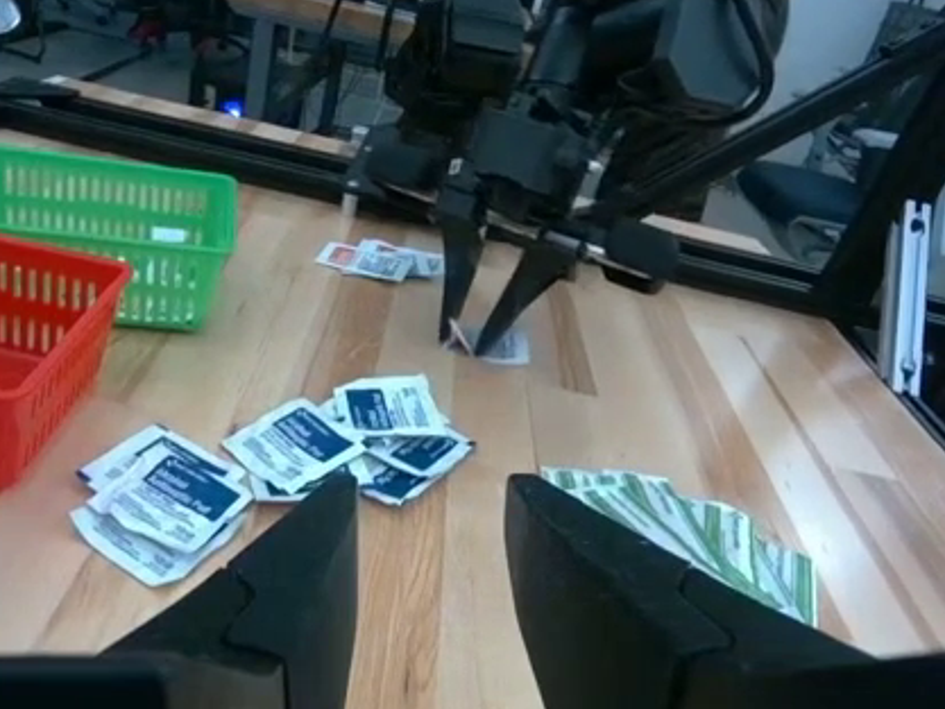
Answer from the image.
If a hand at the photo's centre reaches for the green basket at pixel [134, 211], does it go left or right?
left
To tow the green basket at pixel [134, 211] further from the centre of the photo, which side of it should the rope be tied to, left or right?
left
